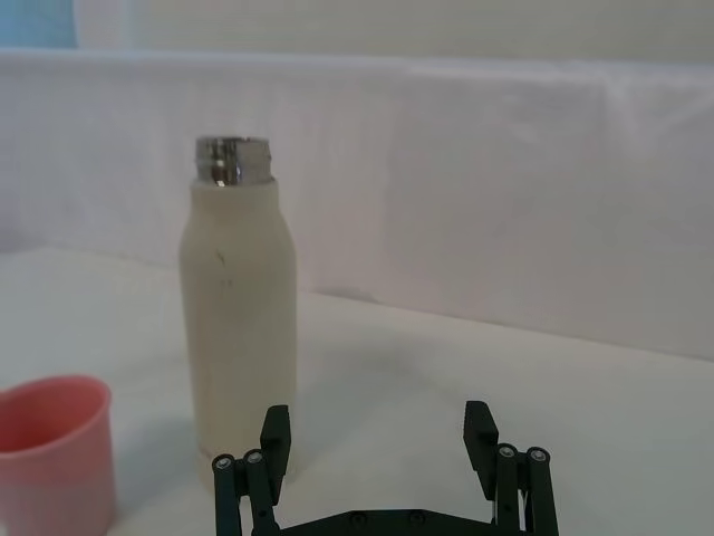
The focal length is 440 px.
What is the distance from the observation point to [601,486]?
0.306 metres

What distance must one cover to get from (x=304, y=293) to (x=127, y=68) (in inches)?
14.74

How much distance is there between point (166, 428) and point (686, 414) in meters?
0.445

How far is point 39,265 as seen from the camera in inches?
26.46

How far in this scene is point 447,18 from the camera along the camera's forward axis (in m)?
0.541

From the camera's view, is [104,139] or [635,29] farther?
[104,139]

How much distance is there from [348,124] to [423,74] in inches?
3.91

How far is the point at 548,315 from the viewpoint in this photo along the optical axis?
51.7 cm

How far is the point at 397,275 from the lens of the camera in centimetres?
55.8

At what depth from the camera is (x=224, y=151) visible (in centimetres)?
22.1

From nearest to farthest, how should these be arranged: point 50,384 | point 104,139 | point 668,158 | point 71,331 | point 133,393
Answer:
point 50,384 < point 133,393 < point 668,158 < point 71,331 < point 104,139

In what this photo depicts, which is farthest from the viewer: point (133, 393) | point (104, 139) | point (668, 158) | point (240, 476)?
point (104, 139)

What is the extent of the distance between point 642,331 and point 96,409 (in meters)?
0.527

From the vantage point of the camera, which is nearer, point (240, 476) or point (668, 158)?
point (240, 476)

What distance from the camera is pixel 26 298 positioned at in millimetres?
560

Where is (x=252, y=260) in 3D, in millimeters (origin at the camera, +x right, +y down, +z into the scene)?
(-57, -8, 231)

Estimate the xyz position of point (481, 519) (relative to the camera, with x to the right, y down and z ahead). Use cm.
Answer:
(7.7, 15.5, 27.7)

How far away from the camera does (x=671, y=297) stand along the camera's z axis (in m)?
0.469

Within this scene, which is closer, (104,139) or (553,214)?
(553,214)

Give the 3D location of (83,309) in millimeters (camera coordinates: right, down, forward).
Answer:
(-343, 43, 538)

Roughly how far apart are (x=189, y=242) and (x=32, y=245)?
0.686 metres

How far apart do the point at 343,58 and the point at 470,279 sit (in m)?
0.297

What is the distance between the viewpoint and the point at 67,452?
220 mm
